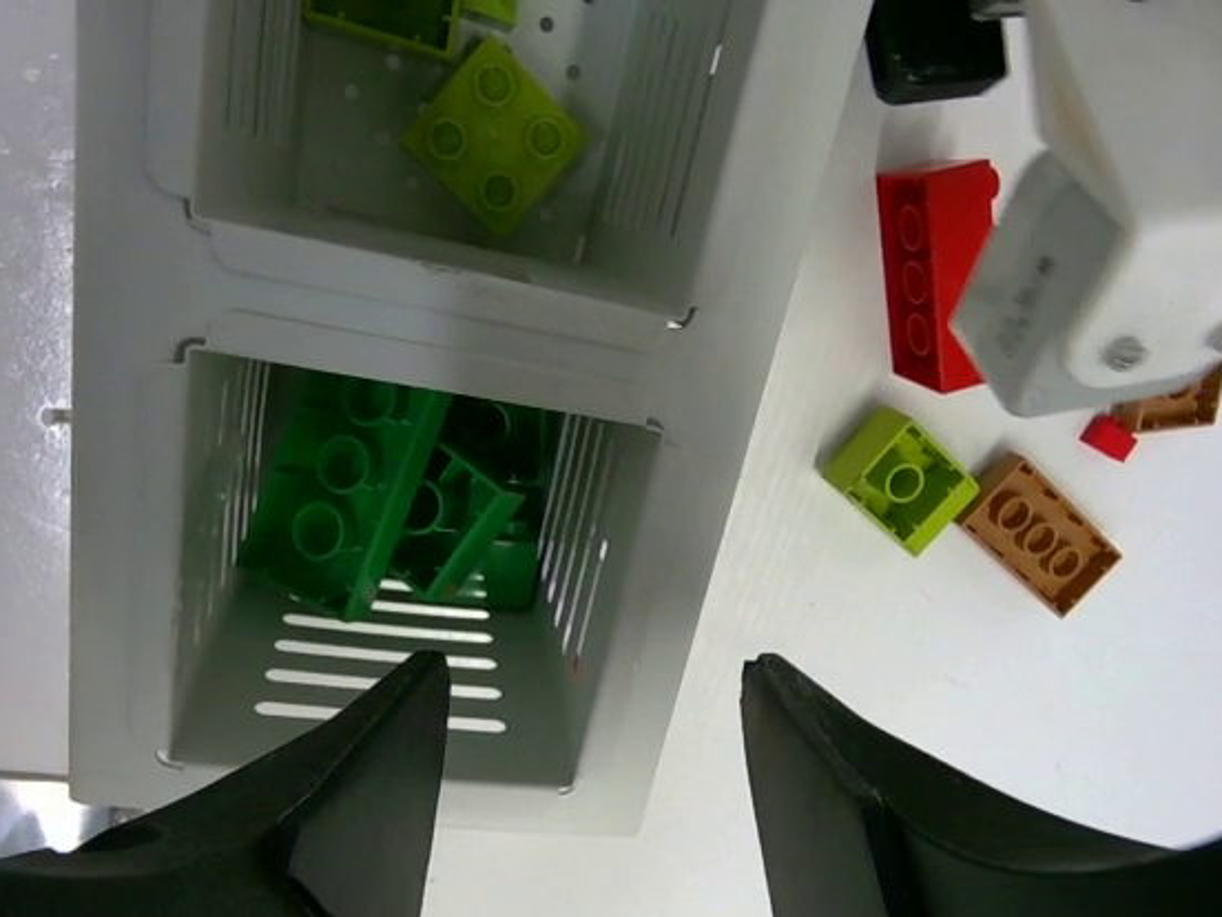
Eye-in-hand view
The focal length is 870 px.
Input: Would cropping away the right half of this picture keep the small lime green brick at [895, 470] in view?
Options: no | yes
Output: no
Input: Scanning the picture left to right like English text, which would you reach first, the small lime green brick at [895, 470] or the lime green lego at [496, 142]?
Options: the lime green lego | the small lime green brick
Output: the lime green lego
